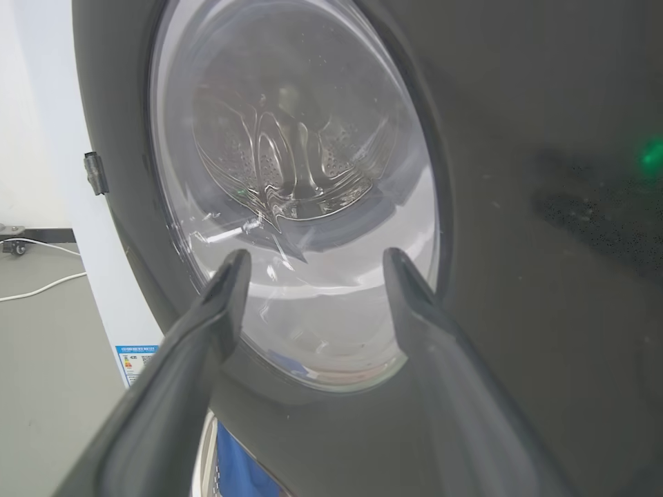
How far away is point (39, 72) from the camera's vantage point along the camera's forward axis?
1.078 feet

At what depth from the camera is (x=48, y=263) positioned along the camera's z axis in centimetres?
95.1

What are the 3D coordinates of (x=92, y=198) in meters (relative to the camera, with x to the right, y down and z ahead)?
(-0.295, -0.062, 0.403)

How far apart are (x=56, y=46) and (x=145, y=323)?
38.1 centimetres

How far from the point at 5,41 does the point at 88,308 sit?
2.195 ft

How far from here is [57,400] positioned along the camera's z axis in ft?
1.978

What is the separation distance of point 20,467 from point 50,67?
596 millimetres

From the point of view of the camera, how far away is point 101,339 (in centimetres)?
73.1

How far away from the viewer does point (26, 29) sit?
308 mm

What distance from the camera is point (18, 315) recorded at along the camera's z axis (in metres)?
0.769

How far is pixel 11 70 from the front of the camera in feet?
2.514

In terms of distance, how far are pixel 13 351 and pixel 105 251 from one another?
487 mm

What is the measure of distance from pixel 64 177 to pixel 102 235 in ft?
0.278

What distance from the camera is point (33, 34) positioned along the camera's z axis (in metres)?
0.311

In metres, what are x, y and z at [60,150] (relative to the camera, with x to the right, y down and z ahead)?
(-0.312, -0.113, 0.370)

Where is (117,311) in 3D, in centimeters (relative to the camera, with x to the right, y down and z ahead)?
(-32.5, 9.6, 50.4)

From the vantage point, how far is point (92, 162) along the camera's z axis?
13.92 inches
